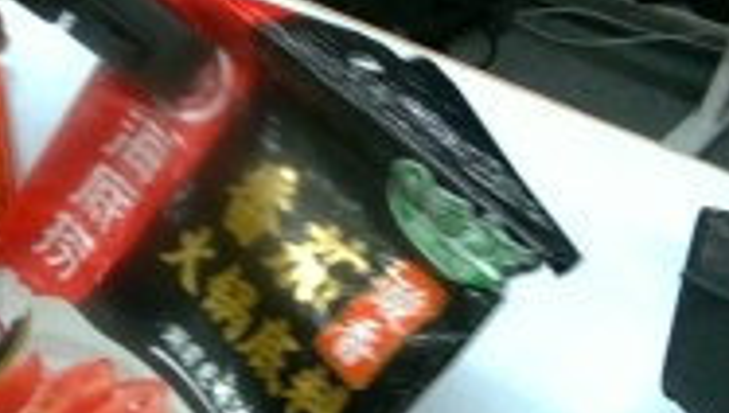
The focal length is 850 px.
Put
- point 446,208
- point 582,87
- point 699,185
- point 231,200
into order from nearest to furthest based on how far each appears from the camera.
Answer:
point 446,208
point 231,200
point 699,185
point 582,87

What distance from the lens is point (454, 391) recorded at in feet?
1.164

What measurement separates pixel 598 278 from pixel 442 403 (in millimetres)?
119

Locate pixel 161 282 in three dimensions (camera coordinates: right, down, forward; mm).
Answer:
(-59, 22, 242)

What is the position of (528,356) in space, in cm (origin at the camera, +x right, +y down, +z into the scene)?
(6.8, 6.4, 37.7)

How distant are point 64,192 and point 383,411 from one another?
12.6 centimetres

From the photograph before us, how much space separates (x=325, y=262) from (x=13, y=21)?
430 millimetres

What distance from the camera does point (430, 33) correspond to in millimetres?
1870

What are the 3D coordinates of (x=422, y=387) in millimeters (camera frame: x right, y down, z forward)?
(13, 44, 209)

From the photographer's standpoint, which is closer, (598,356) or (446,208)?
(446,208)

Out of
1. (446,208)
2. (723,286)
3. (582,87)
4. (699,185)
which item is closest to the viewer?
(723,286)

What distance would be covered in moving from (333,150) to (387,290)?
0.133ft

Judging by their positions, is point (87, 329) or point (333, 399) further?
point (87, 329)

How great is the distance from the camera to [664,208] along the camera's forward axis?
481 millimetres

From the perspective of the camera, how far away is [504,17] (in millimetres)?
1981

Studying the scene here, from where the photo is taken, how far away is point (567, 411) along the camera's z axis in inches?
14.01

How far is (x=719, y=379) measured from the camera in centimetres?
8.9

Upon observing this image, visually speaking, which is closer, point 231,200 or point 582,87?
point 231,200

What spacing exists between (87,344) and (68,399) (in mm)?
18

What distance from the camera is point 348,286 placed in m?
0.218

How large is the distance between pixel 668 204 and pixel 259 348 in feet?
1.057

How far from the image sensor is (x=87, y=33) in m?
0.232

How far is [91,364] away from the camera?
23.6 cm
